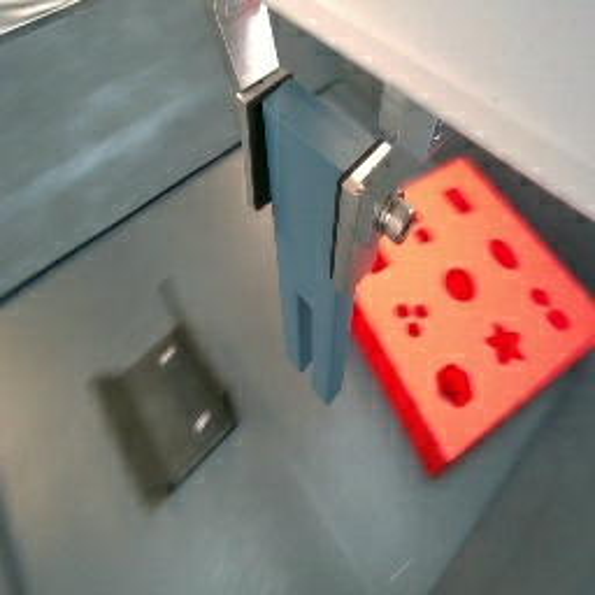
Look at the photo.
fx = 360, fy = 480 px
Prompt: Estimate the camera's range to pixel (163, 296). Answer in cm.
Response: approximately 46.2cm

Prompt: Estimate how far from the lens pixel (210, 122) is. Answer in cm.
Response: approximately 55.4cm

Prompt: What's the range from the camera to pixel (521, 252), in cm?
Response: approximately 42.5cm

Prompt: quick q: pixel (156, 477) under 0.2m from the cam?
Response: no

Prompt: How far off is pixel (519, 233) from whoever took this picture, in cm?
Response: approximately 43.7cm

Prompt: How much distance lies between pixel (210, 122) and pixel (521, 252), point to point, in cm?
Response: approximately 44.7cm

